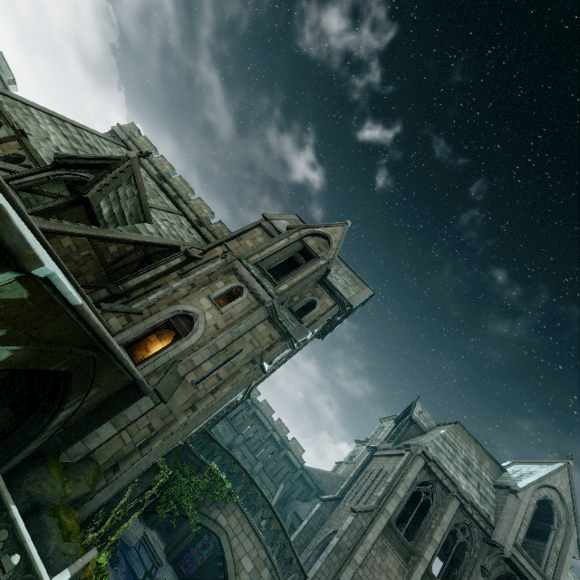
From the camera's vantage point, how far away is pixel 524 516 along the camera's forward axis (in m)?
20.4

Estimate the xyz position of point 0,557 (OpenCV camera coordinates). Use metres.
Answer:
(-7.25, 6.71, 7.27)

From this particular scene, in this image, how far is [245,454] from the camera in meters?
32.3

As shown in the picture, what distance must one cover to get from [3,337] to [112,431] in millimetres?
8635

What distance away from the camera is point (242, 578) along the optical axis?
13.9m

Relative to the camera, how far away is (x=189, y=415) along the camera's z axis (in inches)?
532

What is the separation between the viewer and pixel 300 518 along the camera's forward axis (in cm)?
3062

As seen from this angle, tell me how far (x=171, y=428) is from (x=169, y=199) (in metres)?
18.4

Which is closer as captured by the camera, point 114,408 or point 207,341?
point 114,408

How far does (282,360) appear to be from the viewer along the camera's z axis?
22.3 m

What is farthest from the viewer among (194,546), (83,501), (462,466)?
(194,546)

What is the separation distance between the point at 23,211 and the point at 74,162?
8983 millimetres

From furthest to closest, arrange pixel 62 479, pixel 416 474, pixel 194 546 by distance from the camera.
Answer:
pixel 194 546 > pixel 416 474 > pixel 62 479

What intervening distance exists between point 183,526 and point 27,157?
121 feet

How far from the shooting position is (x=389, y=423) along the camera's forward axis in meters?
46.6

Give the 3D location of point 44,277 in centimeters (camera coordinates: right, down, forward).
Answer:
(-417, -21, 493)

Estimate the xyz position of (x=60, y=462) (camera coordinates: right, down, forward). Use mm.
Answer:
(-8745, 6572, 11039)

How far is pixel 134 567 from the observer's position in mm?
19641

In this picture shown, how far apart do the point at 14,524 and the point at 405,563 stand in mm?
21208

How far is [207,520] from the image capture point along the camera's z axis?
14602 millimetres

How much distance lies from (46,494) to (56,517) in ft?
2.72

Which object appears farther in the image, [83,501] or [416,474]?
[416,474]

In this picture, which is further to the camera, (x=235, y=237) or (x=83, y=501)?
(x=235, y=237)
